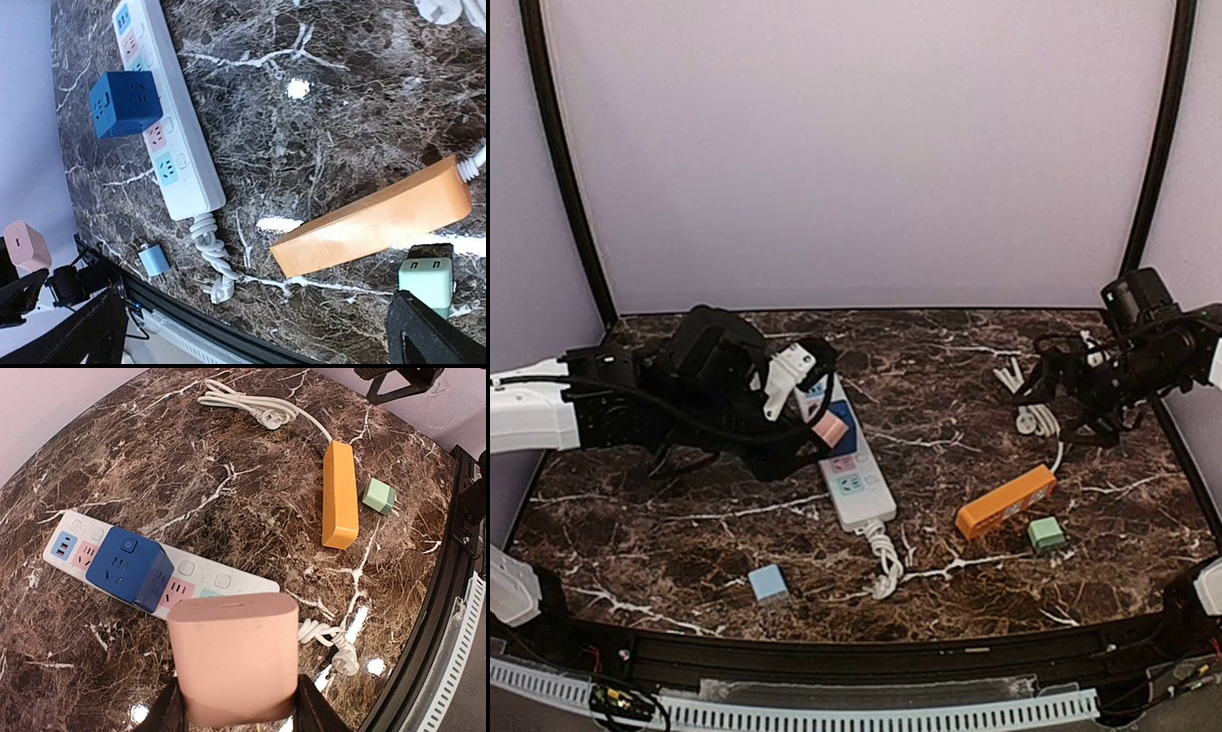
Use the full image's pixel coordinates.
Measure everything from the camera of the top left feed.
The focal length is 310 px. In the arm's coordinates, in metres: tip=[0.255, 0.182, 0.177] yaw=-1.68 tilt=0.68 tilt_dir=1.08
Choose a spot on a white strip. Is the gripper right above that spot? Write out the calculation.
White strip: pixel (176, 140)
Spot straight below the gripper: (373, 202)
Gap right in the image ≈ -0.215 m
Gap up in the image ≈ 0.018 m
Image right, in the arm's axes = (cos(yaw), sin(yaw)) = (cos(-1.68), sin(-1.68)) = (-0.109, -0.994)
Image up, in the arm's axes = (-sin(yaw), cos(yaw)) = (0.994, -0.109)
Move = gap right * image right + gap up * image up = -0.215 * (-0.109, -0.994) + 0.018 * (0.994, -0.109) = (0.041, 0.212) m
New position = tip + move = (0.255, 0.182) + (0.041, 0.212) = (0.296, 0.394) m
Length of the move = sqrt(0.041^2 + 0.212^2) = 0.216 m
Lined up (within 0.02 m)? 0.216 >= 0.02, so no
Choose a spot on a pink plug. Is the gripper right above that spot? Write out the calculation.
Pink plug: pixel (26, 246)
Spot straight below the gripper: (373, 202)
Gap right in the image ≈ -0.238 m
Gap up in the image ≈ -0.056 m
Image right, in the arm's axes = (cos(yaw), sin(yaw)) = (cos(-1.68), sin(-1.68)) = (-0.109, -0.994)
Image up, in the arm's axes = (-sin(yaw), cos(yaw)) = (0.994, -0.109)
Move = gap right * image right + gap up * image up = -0.238 * (-0.109, -0.994) + (-0.056) * (0.994, -0.109) = (-0.030, 0.243) m
New position = tip + move = (0.255, 0.182) + (-0.030, 0.243) = (0.225, 0.425) m
Length of the move = sqrt((-0.030)^2 + 0.243^2) = 0.245 m
Lined up (within 0.02 m)? 0.245 >= 0.02, so no
